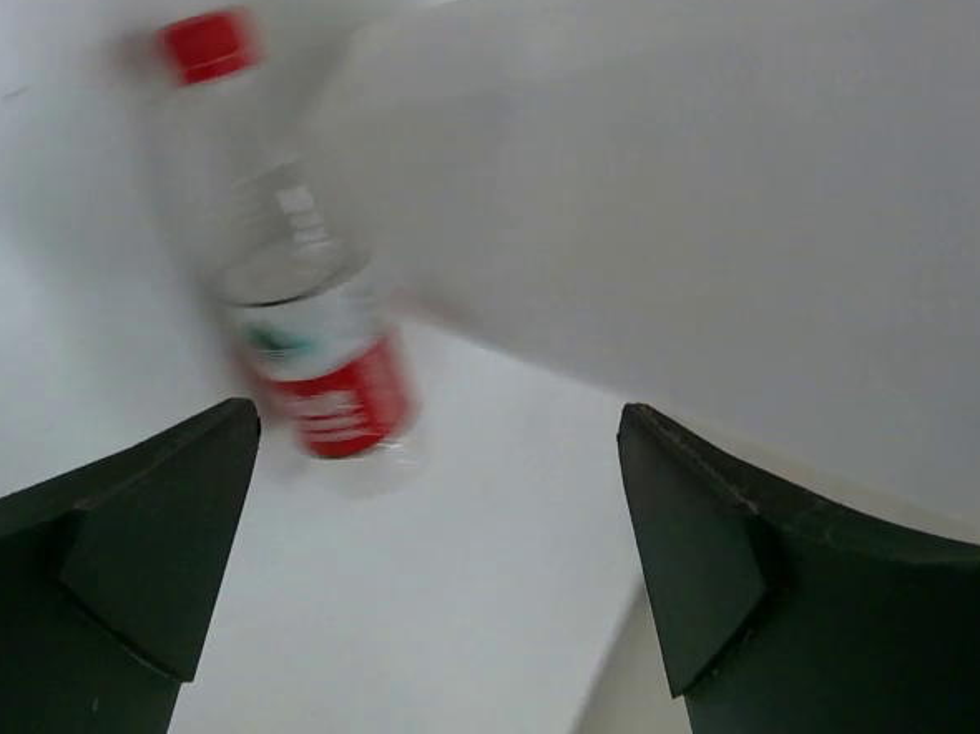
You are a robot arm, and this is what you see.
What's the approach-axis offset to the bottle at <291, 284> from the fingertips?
0.102 metres
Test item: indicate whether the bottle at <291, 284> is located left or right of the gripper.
left
